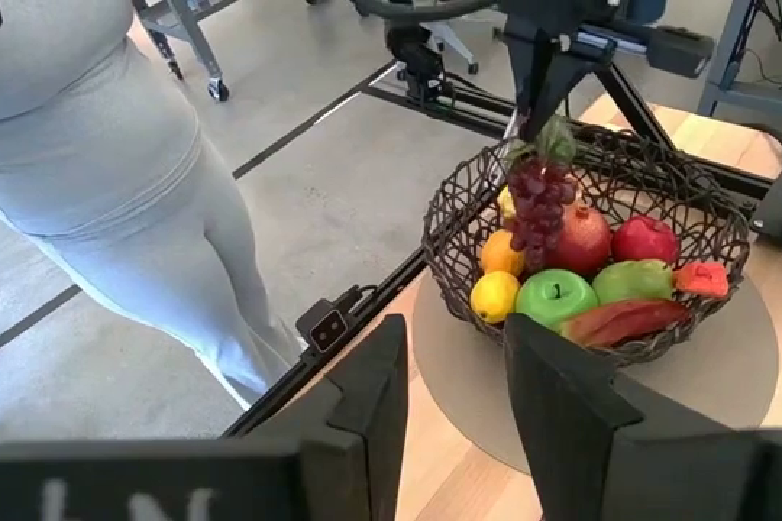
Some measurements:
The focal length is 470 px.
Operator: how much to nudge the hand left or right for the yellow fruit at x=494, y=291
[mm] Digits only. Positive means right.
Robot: 70
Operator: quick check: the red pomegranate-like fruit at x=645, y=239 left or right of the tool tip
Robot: right
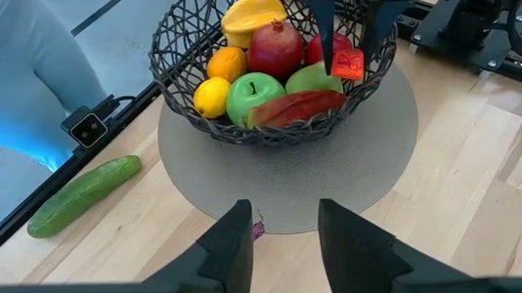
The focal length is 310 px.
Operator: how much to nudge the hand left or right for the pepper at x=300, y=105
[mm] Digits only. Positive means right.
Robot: 36
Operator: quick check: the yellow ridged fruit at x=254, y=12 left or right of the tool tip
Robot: left
